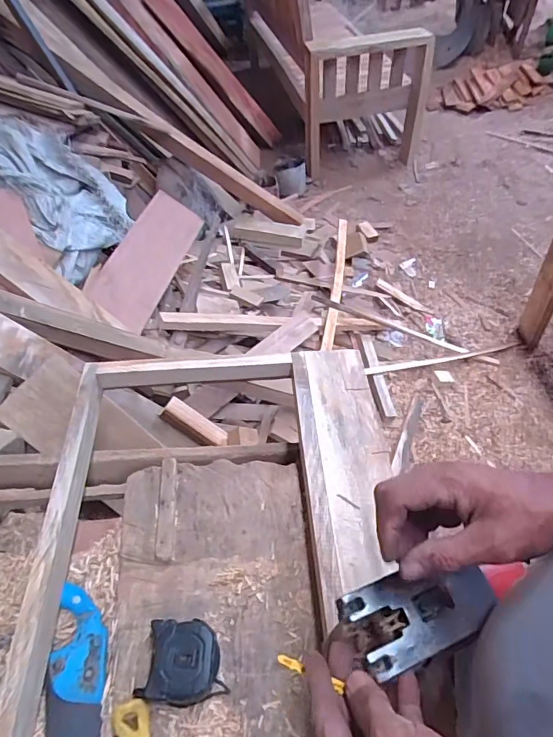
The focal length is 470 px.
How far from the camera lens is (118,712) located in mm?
526

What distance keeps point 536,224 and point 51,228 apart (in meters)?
2.343

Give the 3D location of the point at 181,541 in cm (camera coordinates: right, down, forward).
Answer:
(-13.6, 24.7, 67.1)

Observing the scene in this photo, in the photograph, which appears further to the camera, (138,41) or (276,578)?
(138,41)

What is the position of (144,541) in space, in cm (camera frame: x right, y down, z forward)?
(-18.8, 24.7, 67.0)

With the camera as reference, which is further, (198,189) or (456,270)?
(456,270)

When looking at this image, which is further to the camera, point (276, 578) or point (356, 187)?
point (356, 187)

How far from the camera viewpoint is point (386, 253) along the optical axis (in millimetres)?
2249

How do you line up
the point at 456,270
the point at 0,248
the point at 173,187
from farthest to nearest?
the point at 456,270
the point at 173,187
the point at 0,248

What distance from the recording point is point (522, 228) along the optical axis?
245.3 centimetres

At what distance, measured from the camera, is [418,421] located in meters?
1.601

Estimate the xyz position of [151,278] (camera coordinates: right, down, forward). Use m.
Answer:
(-0.395, -0.285, 1.499)

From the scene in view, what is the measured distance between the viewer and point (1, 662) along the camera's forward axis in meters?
0.572

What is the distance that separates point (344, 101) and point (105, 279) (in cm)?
182.9

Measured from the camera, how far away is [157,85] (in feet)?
6.044

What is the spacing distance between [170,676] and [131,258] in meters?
1.194

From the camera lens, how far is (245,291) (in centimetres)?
162.1

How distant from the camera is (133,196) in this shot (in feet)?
5.708

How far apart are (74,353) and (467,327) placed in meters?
1.532

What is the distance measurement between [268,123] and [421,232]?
1047 millimetres

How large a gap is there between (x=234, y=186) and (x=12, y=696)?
6.206ft

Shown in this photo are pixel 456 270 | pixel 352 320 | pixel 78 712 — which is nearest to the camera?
pixel 78 712

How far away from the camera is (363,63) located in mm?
2379
